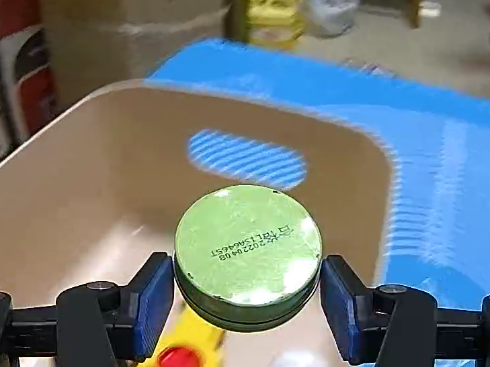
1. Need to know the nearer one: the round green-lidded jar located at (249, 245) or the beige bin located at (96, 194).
the round green-lidded jar
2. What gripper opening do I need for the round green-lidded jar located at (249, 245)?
3.7 cm
